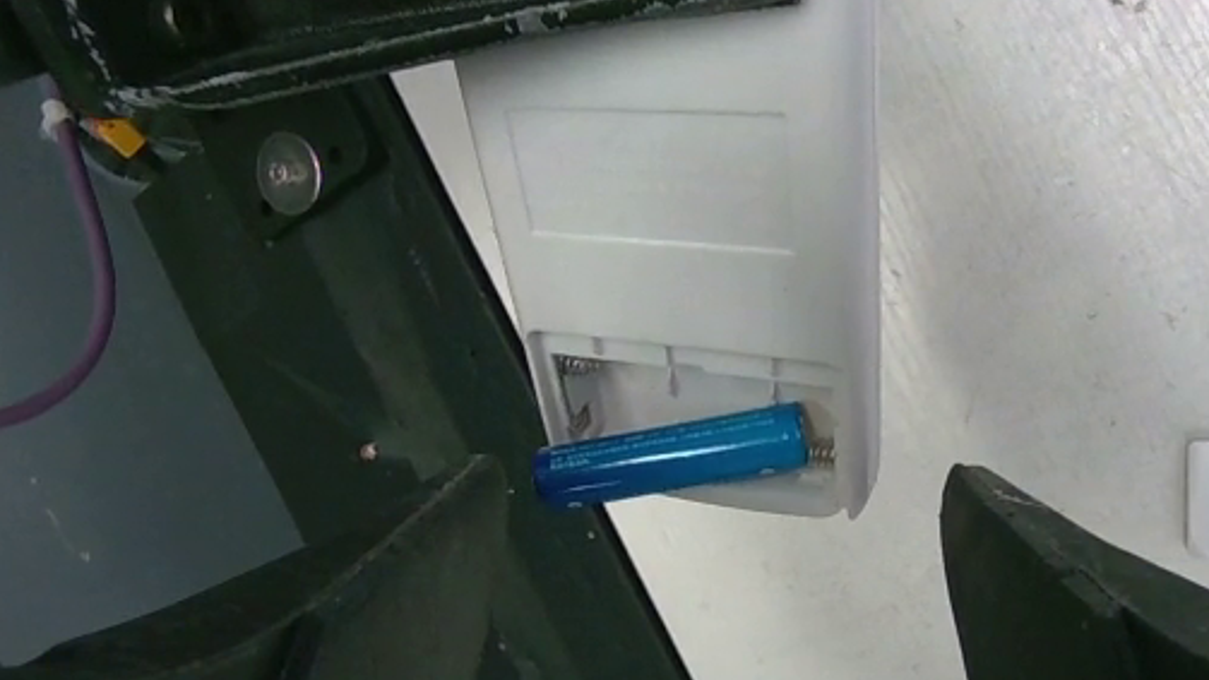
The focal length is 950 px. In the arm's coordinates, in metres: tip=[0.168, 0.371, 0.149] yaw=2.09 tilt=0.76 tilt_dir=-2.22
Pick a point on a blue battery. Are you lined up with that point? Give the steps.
Blue battery: pixel (746, 445)
Going straight down, the gripper lands at: (719, 483)
Gap right in the picture ≈ 0.006 m
Gap up in the picture ≈ 0.008 m
Picture right, in the arm's axes = (cos(yaw), sin(yaw)) = (cos(2.09), sin(2.09)) = (-0.496, 0.868)
Picture up, in the arm's axes = (-sin(yaw), cos(yaw)) = (-0.868, -0.496)
Move = gap right · picture right + gap up · picture up = 0.006 · (-0.496, 0.868) + 0.008 · (-0.868, -0.496) = (-0.010, 0.001) m
Goal = tip + move = (0.168, 0.371) + (-0.010, 0.001) = (0.158, 0.372) m
Length of the move = √((-0.010)² + 0.001²) = 0.010 m
Lined up (within 0.02 m)? 0.010 < 0.02, so yes
